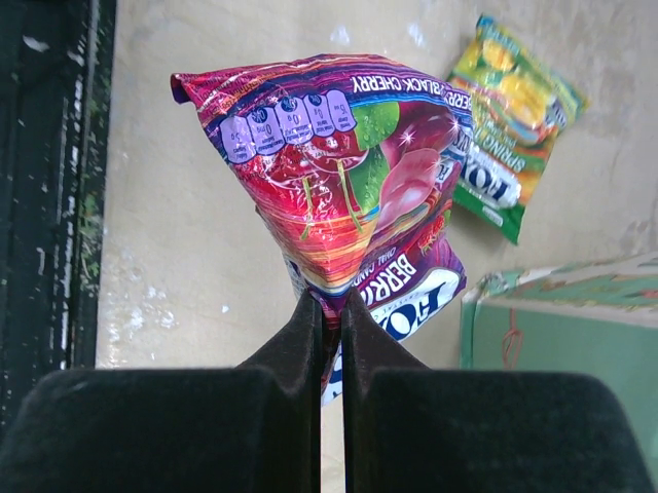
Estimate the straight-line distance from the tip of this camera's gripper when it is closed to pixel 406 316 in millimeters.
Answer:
48

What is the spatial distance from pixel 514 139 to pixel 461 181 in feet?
0.188

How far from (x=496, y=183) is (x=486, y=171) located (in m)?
0.014

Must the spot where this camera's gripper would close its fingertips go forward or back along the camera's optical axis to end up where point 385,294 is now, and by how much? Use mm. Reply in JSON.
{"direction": "forward", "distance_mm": 23}

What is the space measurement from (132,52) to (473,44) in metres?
0.283

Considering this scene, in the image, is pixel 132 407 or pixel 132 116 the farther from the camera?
pixel 132 116

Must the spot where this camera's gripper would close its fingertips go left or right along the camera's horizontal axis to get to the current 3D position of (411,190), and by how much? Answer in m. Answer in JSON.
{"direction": "right", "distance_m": 0.028}

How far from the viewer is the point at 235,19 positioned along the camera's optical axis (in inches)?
13.05

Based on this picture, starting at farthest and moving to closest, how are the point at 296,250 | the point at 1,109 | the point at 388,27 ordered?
the point at 388,27 > the point at 1,109 > the point at 296,250

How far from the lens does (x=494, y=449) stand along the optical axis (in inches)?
1.20

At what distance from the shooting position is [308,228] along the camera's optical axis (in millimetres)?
115

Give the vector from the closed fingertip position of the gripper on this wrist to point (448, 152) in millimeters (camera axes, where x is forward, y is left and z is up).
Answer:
(1, -43, 53)

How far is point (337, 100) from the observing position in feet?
0.383

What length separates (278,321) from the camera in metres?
0.341

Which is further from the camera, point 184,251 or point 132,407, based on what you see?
point 184,251

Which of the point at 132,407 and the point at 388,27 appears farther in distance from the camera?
the point at 388,27

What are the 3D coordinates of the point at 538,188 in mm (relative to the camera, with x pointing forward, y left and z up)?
(386, -195, 61)

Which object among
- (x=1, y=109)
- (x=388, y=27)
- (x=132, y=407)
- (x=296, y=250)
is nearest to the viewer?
(x=132, y=407)

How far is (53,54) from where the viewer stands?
0.994 feet

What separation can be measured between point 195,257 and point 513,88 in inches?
11.95

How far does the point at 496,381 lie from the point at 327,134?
9.3 centimetres

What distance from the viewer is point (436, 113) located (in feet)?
0.450

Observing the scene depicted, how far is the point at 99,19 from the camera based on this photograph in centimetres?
31.1

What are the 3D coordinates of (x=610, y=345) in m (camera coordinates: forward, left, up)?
(0.197, -0.135, -0.046)

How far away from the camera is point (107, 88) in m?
0.313

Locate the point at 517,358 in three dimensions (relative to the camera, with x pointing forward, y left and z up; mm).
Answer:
(270, -122, -72)

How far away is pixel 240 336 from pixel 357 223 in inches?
9.62
